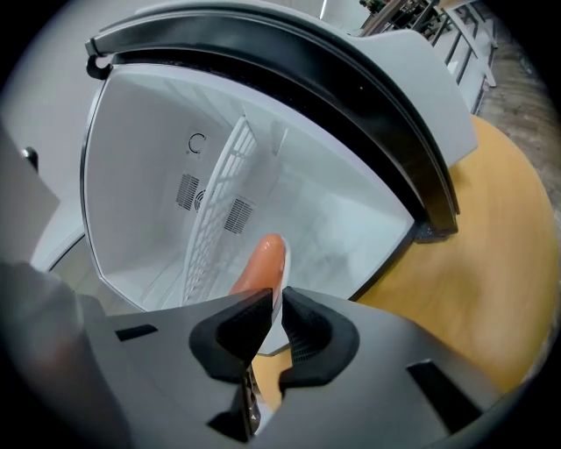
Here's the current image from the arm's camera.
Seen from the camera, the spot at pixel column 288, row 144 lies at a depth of 13.6 cm.
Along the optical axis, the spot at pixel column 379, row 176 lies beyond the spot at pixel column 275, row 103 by 2.4 cm.
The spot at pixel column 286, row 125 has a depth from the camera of 9.2 cm.
